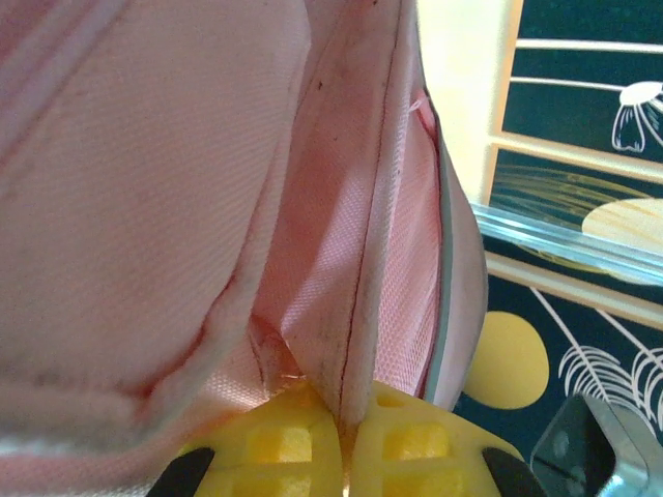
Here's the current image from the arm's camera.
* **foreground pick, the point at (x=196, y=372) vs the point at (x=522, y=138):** the point at (x=196, y=372)
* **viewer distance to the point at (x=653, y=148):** 50.3 centimeters
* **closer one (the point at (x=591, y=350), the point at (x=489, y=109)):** the point at (x=489, y=109)
